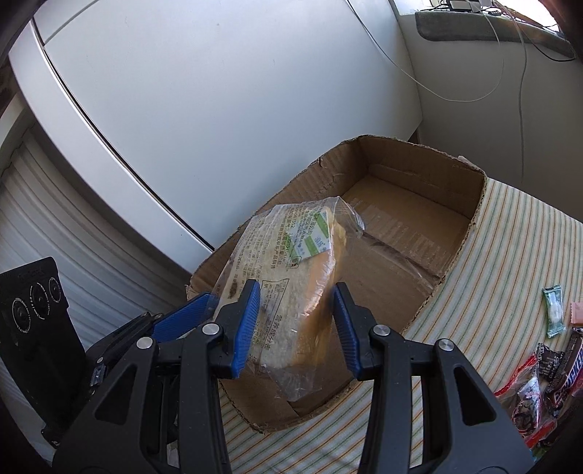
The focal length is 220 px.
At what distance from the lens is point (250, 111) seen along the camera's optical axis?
23.4cm

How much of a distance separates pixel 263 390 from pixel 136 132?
0.268 meters

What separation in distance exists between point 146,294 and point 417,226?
0.448 meters

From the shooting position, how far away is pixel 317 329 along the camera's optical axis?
0.107 m

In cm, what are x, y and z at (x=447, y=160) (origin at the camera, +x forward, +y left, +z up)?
(16.0, -13.9, 6.3)

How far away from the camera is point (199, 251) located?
0.823 ft

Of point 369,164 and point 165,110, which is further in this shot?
point 369,164

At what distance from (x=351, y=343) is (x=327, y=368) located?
0.102m

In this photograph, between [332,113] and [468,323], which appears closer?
[468,323]

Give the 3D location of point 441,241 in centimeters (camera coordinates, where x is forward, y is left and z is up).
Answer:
(17.6, -13.8, -1.1)

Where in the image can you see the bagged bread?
[292, 277]

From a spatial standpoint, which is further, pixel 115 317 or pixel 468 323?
pixel 115 317

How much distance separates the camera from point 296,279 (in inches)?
4.46

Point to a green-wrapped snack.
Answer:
[554,310]

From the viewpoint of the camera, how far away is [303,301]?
10.6 cm

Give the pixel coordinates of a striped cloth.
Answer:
(503, 247)

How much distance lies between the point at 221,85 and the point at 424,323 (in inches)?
11.80

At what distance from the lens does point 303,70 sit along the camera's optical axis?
0.250 m

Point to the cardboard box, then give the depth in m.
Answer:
(405,160), 0.209 m

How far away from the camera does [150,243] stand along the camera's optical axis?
20.6 centimetres

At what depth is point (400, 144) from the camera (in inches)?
7.84
